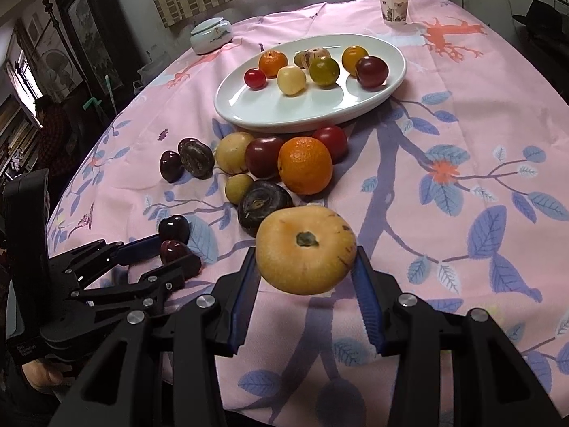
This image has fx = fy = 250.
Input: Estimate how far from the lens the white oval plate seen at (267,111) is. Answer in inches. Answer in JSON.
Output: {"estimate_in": 11.6}
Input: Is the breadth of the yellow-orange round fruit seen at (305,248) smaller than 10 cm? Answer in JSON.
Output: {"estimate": true}
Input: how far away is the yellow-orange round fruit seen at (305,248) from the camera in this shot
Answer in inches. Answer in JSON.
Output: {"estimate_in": 4.0}
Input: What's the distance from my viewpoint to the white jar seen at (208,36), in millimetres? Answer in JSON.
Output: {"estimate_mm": 569}
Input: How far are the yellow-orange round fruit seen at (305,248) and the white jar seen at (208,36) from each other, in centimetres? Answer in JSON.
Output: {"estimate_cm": 71.5}
